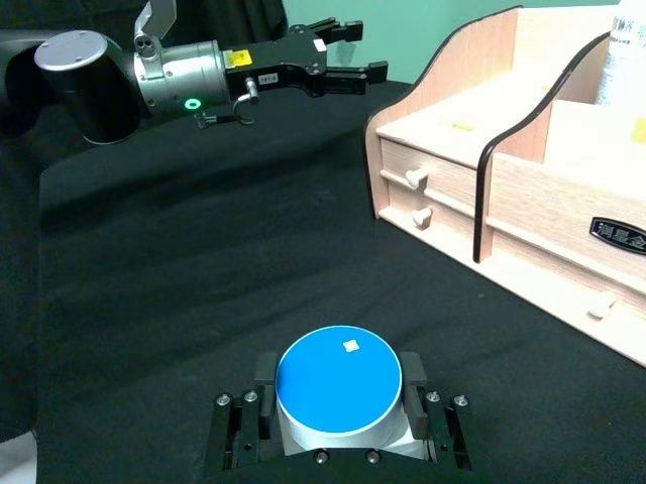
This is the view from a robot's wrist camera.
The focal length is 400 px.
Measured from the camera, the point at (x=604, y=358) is twenty-two centimetres away.
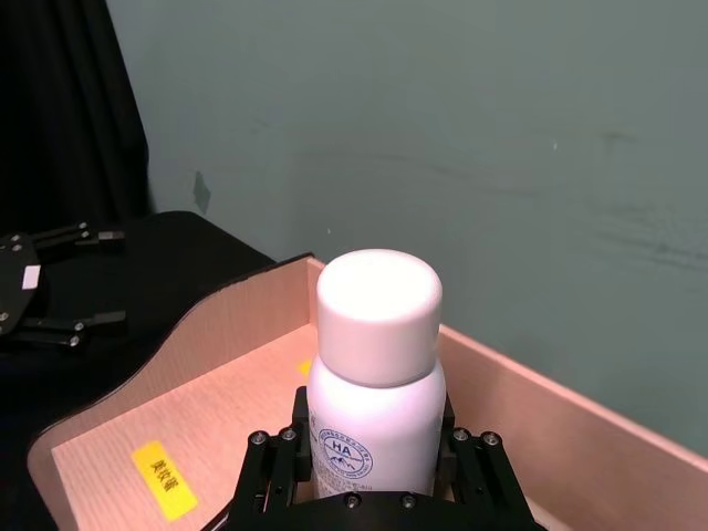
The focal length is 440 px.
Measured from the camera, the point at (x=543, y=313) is thirty-three centimetres away.
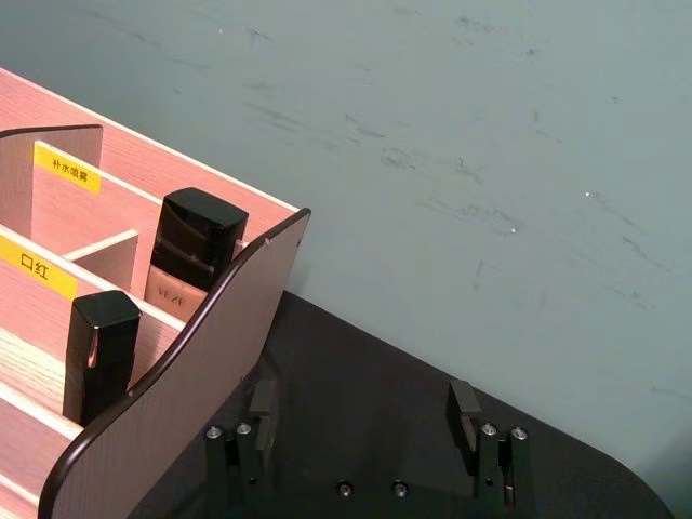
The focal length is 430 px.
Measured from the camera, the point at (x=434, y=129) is thirty-six centimetres away.
